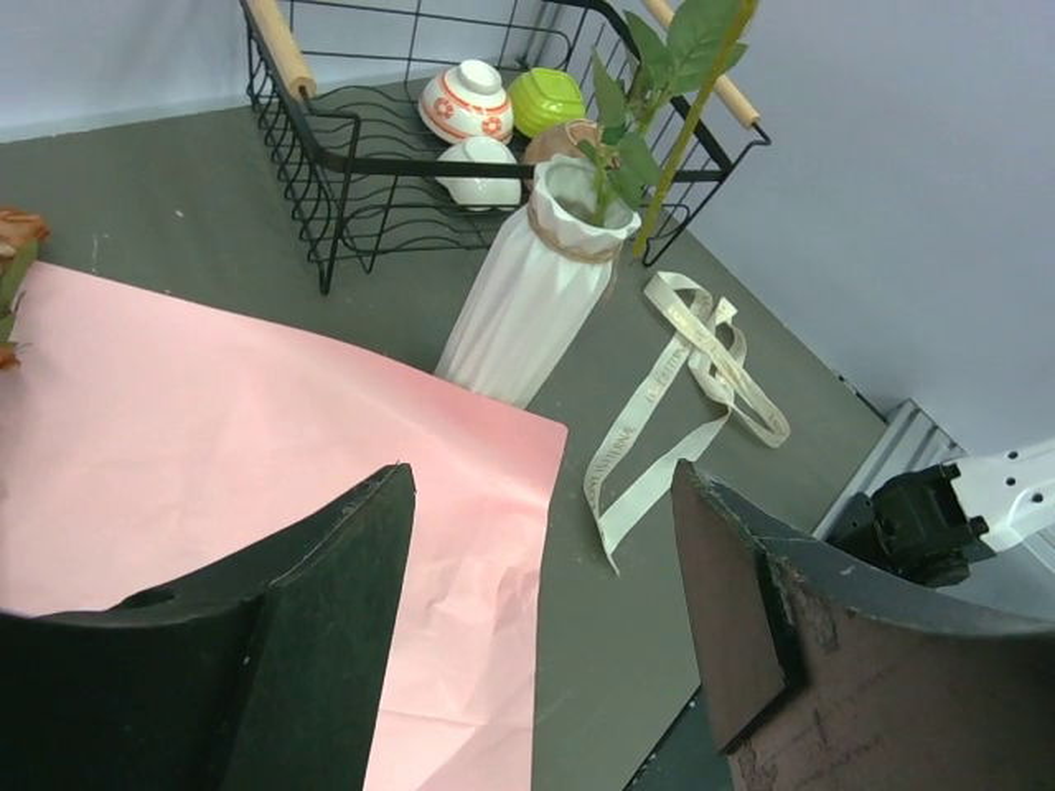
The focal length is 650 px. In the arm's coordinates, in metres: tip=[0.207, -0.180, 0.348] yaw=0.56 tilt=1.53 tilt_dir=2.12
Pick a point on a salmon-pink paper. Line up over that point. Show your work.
Salmon-pink paper: at (173, 429)
Where the gripper would land: (355, 734)
Offset right in the image ≈ -0.162 m
Offset up in the image ≈ 0.182 m
Image right, in the arm's axes = (cos(yaw), sin(yaw)) = (cos(0.56), sin(0.56)) = (0.847, 0.531)
Image up, in the arm's axes = (-sin(yaw), cos(yaw)) = (-0.531, 0.847)
Move = offset right × image right + offset up × image up = -0.162 × (0.847, 0.531) + 0.182 × (-0.531, 0.847) = (-0.234, 0.068) m
New position = tip + move = (0.207, -0.180) + (-0.234, 0.068) = (-0.027, -0.112) m
Length of the move = √((-0.234)² + 0.068²) = 0.244 m
Lined up before moving (within 0.02 m)? 0.244 ≥ 0.02, so no
